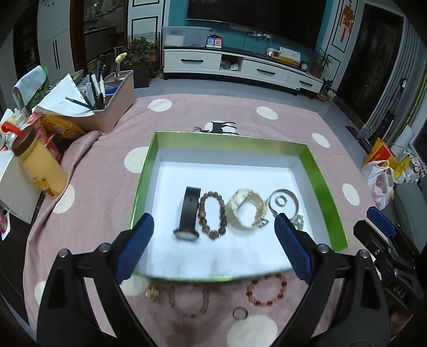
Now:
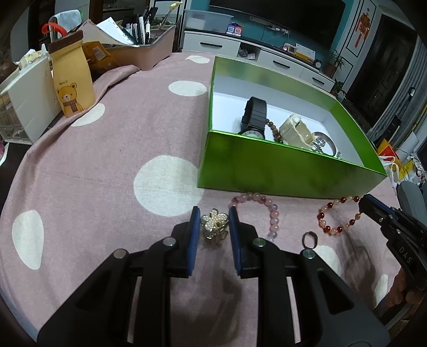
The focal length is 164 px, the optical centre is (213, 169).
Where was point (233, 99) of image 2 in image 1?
[182, 168]
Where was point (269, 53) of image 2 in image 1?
[252, 61]
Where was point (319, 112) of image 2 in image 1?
[286, 160]
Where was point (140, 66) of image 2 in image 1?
[102, 129]
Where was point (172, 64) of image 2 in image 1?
[132, 120]
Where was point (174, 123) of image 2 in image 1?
[127, 214]
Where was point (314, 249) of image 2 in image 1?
[246, 319]
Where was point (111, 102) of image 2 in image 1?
[78, 186]
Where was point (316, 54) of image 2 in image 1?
[301, 55]
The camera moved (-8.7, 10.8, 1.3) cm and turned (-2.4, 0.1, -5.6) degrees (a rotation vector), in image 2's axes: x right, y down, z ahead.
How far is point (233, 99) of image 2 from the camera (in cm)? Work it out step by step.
Match in image 1: (182, 168)
Lens distortion: too large to triangulate
Depth ~ 27.4 cm
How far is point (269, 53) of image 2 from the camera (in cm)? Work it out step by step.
Match in image 1: (252, 61)
Lens distortion: too large to triangulate
Depth ~ 140.9 cm
